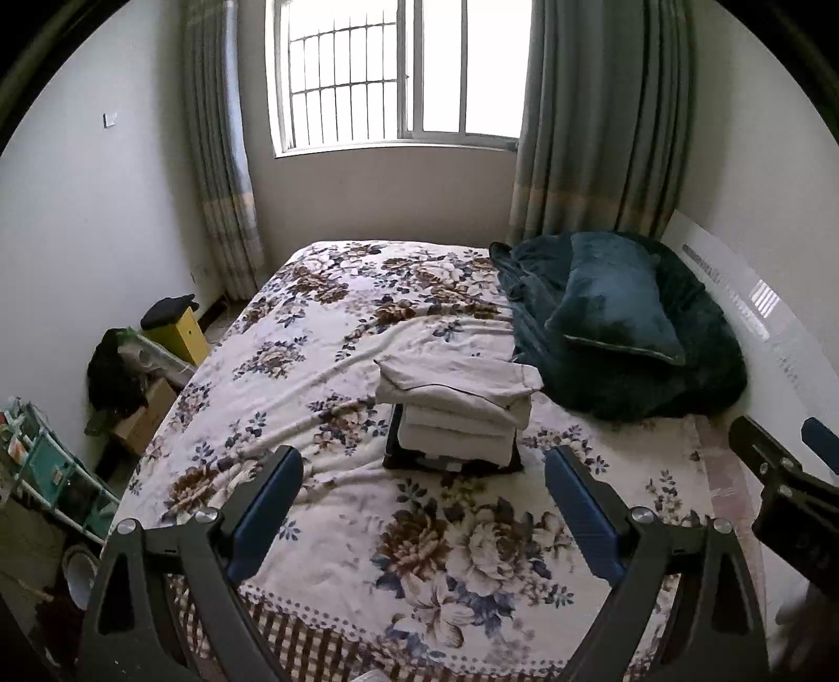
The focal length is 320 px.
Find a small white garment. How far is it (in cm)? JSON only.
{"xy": [487, 389], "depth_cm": 61.6}
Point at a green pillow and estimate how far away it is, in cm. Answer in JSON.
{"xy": [610, 306], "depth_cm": 76.0}
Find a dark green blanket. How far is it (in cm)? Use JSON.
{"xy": [607, 384], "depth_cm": 73.4}
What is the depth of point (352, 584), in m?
0.483
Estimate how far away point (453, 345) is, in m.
0.979
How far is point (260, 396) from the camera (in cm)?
81.6
